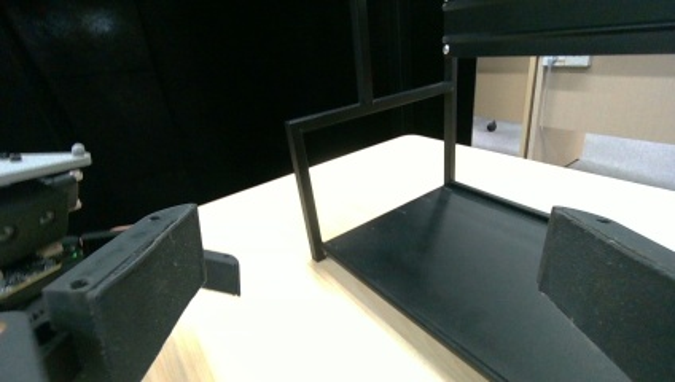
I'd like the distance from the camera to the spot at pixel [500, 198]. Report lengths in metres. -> 0.370 m
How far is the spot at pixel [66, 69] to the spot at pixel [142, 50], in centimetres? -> 21.6 cm
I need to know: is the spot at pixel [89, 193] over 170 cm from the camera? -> no
